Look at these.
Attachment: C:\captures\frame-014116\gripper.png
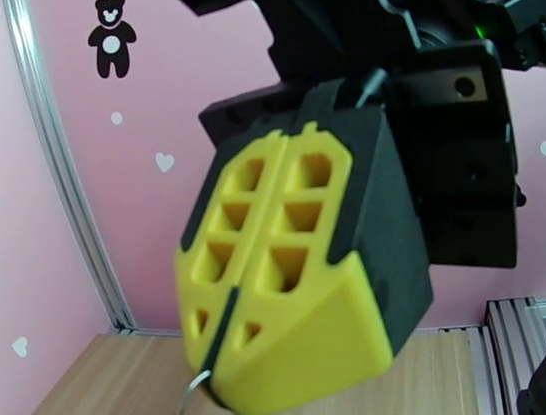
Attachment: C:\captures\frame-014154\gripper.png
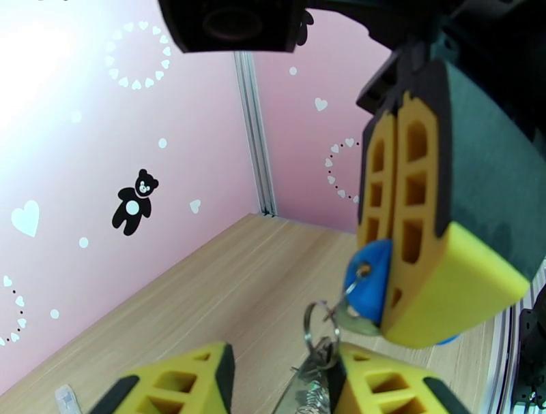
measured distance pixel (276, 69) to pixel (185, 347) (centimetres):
70.1
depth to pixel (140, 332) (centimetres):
46.4
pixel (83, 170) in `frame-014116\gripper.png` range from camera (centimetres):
74.8
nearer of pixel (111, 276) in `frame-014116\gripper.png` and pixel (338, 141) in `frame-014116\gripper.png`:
pixel (338, 141) in `frame-014116\gripper.png`
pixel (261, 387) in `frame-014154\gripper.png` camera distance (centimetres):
34.8
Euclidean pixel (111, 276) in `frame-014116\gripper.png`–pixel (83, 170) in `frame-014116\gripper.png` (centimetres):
22.7
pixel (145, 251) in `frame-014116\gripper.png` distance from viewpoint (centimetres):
78.0
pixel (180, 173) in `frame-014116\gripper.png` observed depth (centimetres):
70.2
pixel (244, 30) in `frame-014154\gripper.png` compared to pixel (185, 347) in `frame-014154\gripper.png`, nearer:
pixel (244, 30) in `frame-014154\gripper.png`
